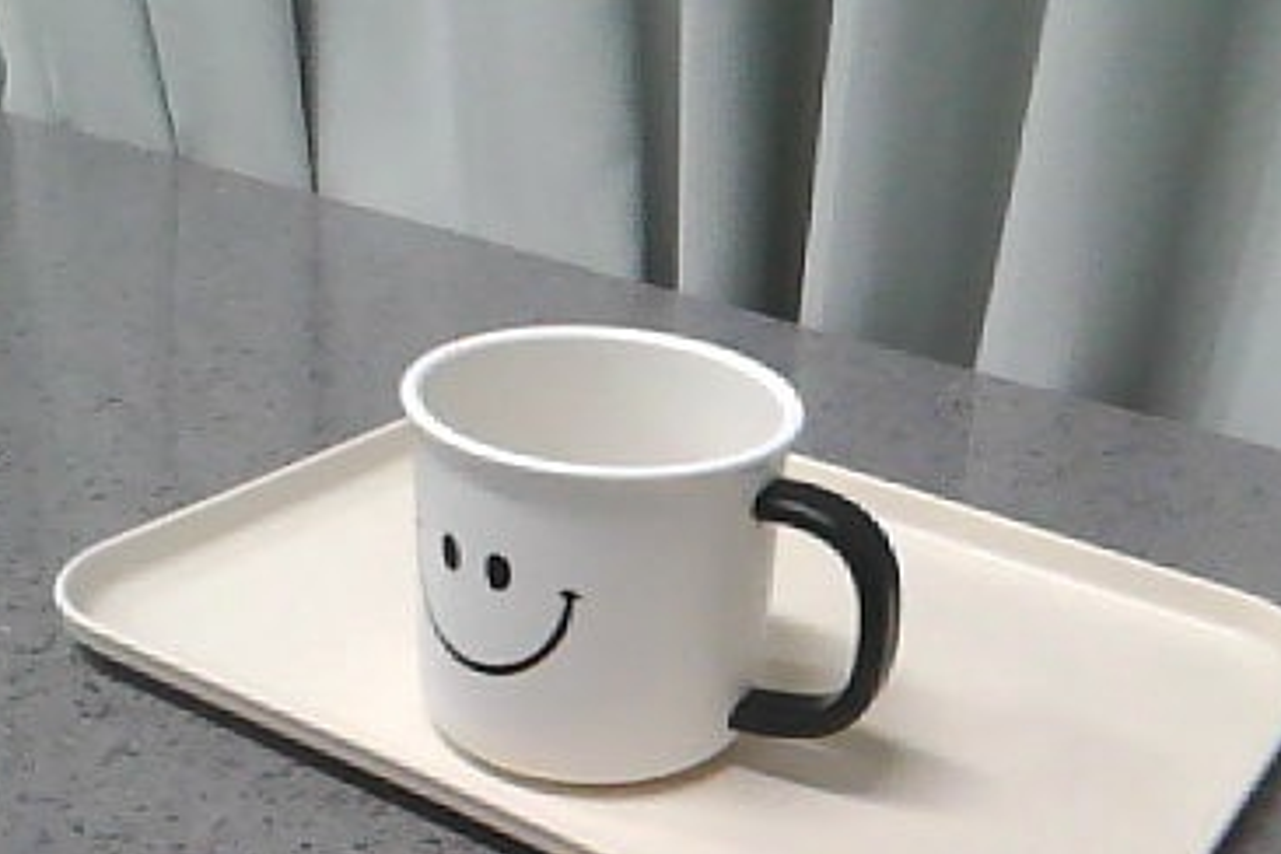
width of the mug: 10.6 cm
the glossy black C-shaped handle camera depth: 38.7 cm
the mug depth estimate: 36.5 cm
